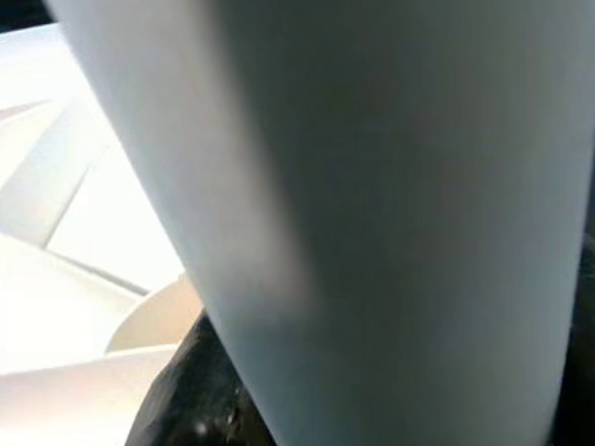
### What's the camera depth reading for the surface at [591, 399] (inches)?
2.3 inches

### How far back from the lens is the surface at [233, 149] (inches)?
2.0 inches

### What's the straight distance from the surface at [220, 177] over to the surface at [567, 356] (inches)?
1.7 inches

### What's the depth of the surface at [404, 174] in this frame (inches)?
1.9 inches

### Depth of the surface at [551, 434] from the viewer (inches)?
2.5 inches

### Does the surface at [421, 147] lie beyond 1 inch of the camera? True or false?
true

